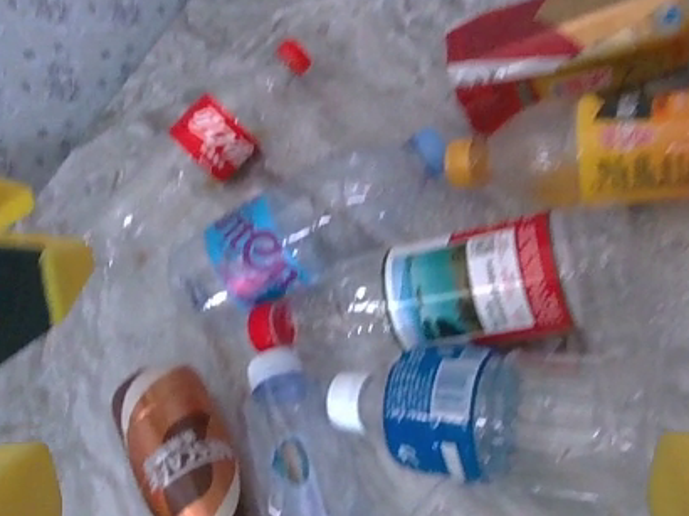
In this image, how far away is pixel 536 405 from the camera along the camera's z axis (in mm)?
285

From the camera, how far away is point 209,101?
20.08 inches

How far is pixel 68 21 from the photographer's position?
70.6 centimetres

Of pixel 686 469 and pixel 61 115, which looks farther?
pixel 61 115

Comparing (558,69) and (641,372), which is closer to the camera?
(641,372)

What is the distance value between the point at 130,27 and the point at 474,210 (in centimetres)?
53.6

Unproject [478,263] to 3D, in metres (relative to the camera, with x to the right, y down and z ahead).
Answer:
(0.067, 0.002, 0.328)

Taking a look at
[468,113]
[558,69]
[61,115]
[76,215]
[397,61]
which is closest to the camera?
[558,69]

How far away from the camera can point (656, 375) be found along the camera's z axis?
0.325 meters

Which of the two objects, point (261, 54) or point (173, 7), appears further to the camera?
point (173, 7)

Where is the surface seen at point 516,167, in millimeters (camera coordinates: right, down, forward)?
(98, -52, 370)

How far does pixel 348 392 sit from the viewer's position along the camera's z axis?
13.75 inches

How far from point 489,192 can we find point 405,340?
119 mm

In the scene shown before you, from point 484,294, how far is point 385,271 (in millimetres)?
56

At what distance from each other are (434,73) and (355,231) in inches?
6.18

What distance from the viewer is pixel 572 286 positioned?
30.9cm

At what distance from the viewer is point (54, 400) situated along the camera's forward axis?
0.527 metres

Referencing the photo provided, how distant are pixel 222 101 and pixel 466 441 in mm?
423

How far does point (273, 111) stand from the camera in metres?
0.566

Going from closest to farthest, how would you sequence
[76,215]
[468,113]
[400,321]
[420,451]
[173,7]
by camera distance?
[420,451] < [400,321] < [468,113] < [76,215] < [173,7]

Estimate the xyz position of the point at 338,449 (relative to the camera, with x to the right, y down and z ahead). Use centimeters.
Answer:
(-0.3, 11.1, 38.6)

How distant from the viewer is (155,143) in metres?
0.630

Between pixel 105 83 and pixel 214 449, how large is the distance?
534mm
